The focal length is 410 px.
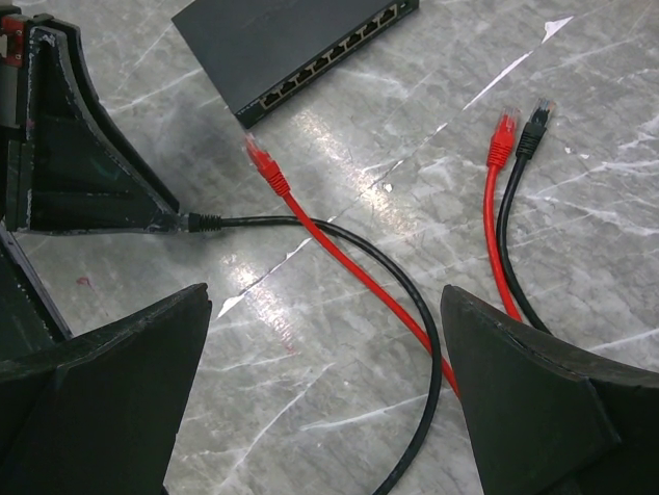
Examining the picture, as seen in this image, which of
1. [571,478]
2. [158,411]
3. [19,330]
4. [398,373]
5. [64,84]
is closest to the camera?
[571,478]

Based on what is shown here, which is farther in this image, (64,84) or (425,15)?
(425,15)

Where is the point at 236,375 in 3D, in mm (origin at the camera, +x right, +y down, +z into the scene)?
(-65, 90, 288)

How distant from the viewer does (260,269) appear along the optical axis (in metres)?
0.295

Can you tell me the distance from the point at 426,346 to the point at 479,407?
157mm

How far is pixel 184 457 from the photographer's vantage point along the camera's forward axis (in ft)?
0.940

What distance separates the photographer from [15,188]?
0.202m

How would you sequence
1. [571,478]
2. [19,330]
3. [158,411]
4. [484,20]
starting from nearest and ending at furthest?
[571,478]
[158,411]
[484,20]
[19,330]

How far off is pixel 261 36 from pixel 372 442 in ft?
0.952

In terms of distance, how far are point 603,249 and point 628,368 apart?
8.47 inches

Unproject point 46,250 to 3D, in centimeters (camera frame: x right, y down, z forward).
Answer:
(-22.9, 0.2, 33.2)

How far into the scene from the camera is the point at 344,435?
0.880 ft

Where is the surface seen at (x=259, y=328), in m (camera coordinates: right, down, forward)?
(-0.049, 0.057, 0.289)

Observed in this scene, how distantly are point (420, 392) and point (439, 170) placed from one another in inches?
5.88

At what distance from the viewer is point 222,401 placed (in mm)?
287

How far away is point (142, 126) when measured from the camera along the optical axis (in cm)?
33.0

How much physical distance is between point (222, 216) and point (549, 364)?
0.263 metres

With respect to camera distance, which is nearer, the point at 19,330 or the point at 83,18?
the point at 19,330

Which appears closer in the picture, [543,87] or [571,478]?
[571,478]

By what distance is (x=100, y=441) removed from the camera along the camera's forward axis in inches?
3.34

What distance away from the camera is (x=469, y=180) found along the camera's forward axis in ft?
0.905

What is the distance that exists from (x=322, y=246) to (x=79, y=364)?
0.215 metres

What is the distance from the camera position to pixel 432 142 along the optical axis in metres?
0.284
